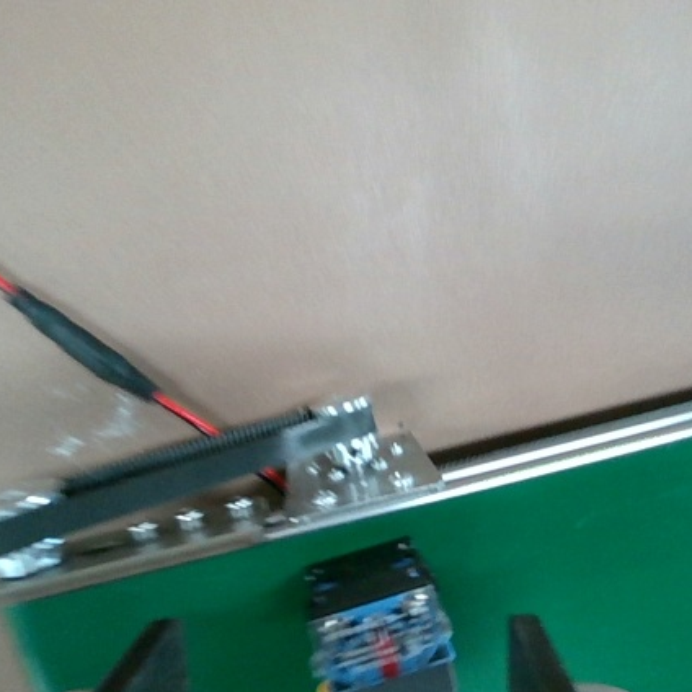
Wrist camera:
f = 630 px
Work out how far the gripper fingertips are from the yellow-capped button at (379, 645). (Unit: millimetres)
~8 millimetres.
